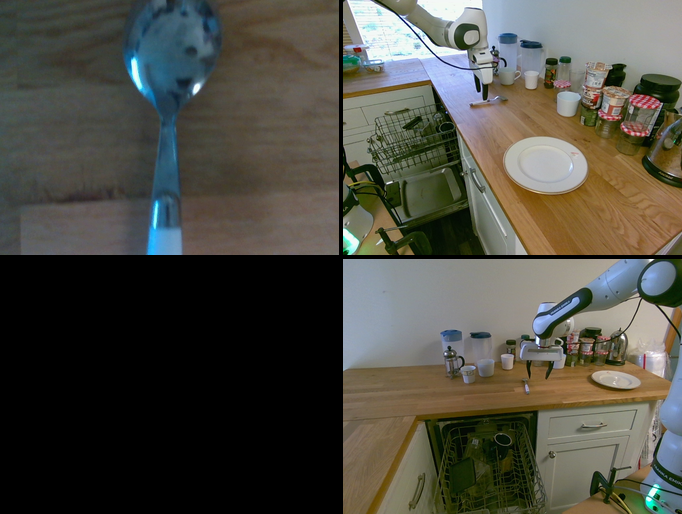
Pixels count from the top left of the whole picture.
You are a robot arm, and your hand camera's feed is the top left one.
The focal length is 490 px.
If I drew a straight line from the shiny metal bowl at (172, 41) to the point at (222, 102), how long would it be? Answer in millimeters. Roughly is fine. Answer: 36 mm
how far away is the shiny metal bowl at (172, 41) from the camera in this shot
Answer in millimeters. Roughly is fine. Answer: 196 mm
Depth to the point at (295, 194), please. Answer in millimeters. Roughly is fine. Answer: 205 mm
